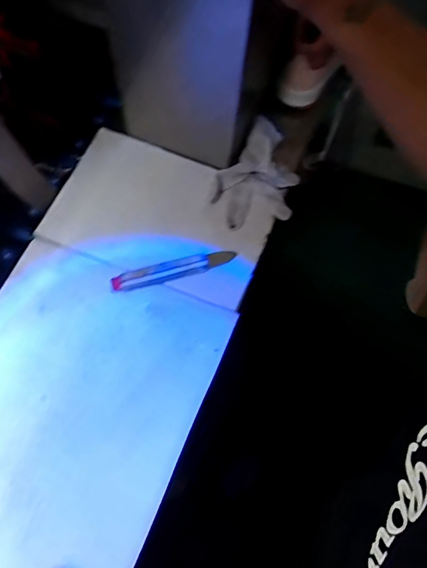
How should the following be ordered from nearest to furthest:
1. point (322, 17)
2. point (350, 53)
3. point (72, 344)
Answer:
point (322, 17) < point (350, 53) < point (72, 344)

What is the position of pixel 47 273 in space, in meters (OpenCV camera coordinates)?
(-0.217, -0.014, 0.550)

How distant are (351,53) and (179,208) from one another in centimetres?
31.7

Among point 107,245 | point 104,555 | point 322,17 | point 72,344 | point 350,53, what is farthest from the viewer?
point 107,245

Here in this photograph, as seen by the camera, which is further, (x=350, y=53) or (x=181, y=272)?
(x=181, y=272)

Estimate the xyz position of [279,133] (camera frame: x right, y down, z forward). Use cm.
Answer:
(9.9, -22.8, 63.2)

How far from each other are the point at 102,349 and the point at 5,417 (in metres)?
0.132

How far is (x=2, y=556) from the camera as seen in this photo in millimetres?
439

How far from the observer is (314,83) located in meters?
0.631

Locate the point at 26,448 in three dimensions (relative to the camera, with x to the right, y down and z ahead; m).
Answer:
(-0.212, 0.186, 0.475)

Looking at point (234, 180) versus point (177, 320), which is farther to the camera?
point (234, 180)

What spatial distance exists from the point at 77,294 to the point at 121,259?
2.90 inches

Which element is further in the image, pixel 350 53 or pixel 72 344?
pixel 72 344

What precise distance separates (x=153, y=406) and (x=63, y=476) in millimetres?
122

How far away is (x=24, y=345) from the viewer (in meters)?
0.512

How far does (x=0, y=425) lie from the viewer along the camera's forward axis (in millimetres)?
481

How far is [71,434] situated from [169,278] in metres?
0.221

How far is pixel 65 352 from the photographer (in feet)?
1.677

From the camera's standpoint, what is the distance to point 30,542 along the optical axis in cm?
44.5

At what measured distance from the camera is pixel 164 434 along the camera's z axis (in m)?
0.495

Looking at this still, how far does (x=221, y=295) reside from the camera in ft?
1.820

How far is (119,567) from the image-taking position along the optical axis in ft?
1.451

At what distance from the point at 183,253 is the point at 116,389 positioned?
19.4cm
